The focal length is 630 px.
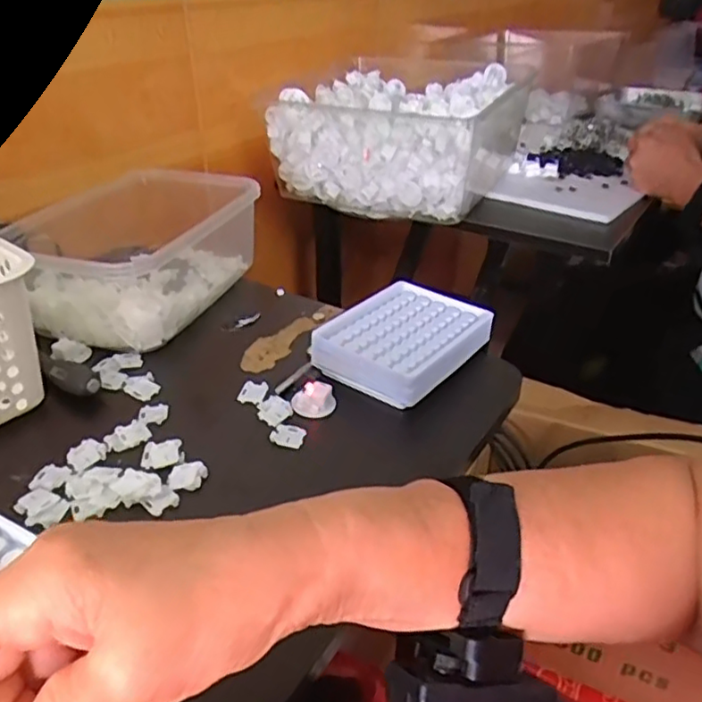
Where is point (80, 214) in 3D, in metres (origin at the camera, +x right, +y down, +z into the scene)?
(-0.311, -0.157, 0.724)

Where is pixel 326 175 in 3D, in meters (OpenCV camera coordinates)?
(-0.031, -0.222, 0.796)

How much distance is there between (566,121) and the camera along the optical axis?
1.137 metres

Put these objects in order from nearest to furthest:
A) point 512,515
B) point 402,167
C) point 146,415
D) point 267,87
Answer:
point 512,515, point 146,415, point 402,167, point 267,87

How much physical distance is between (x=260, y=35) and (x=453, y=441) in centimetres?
61.8

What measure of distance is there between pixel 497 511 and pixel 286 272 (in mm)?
795

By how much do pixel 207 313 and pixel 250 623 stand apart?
0.435m

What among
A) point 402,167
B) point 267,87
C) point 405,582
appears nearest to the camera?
point 405,582

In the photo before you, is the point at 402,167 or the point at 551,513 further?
the point at 402,167

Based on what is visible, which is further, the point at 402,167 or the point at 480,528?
the point at 402,167

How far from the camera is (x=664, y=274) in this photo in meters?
0.959

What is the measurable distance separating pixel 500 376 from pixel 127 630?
42.5 centimetres

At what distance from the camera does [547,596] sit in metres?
0.269

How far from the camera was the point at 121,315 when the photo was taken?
53.2cm

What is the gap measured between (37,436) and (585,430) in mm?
543

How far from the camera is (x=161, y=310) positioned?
0.539 meters

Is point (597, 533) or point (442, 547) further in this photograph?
point (597, 533)

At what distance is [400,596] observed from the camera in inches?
9.67

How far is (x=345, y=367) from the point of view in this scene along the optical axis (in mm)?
489

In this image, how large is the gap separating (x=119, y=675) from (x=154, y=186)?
592mm

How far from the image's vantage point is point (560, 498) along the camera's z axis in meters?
0.284

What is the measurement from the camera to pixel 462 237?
0.897m

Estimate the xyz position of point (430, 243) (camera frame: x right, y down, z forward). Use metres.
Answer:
(0.123, -0.166, 0.969)
